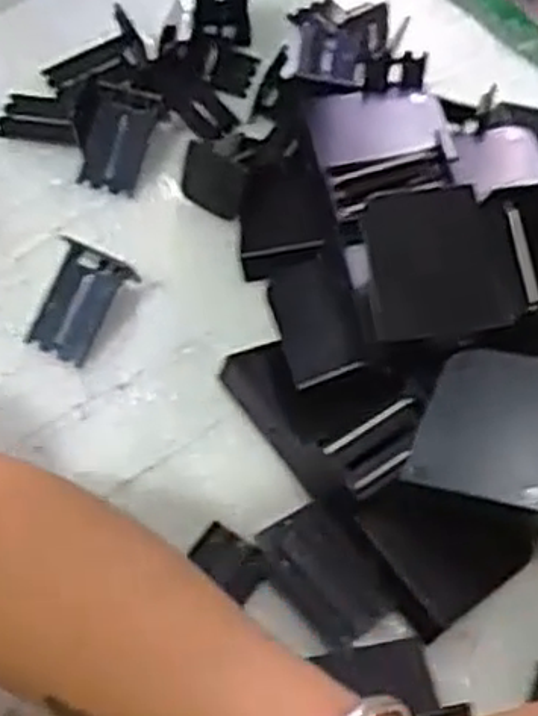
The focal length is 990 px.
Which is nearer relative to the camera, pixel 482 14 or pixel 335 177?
pixel 335 177

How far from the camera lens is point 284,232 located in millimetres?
524

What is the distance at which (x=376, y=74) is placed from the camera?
1.851ft

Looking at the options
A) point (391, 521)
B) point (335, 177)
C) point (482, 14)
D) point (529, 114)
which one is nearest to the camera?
point (391, 521)

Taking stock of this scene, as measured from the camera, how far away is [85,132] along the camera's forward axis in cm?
57.0

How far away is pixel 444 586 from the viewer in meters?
0.43

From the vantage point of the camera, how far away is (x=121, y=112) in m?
0.56

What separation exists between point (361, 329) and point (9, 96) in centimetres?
26.1

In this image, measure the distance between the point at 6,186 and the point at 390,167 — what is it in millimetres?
210

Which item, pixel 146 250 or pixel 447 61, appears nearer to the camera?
pixel 146 250

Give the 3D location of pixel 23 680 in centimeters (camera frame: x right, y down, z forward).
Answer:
(-7.4, 9.6, 28.5)

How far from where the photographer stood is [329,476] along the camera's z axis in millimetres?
456

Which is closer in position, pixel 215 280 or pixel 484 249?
pixel 484 249

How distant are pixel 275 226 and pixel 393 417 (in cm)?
13.0

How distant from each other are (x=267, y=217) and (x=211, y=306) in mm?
57

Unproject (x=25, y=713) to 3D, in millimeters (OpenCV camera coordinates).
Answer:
(-104, 151, 405)

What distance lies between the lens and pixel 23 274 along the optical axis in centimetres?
52.6

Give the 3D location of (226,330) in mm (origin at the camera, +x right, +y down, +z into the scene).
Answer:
(-22, -13, 512)

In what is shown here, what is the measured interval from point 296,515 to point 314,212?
6.48 inches

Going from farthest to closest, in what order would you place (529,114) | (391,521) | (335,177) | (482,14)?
1. (482,14)
2. (529,114)
3. (335,177)
4. (391,521)

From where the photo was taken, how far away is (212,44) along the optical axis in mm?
610

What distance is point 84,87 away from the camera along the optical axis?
1.903 ft

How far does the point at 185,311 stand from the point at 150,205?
0.228ft
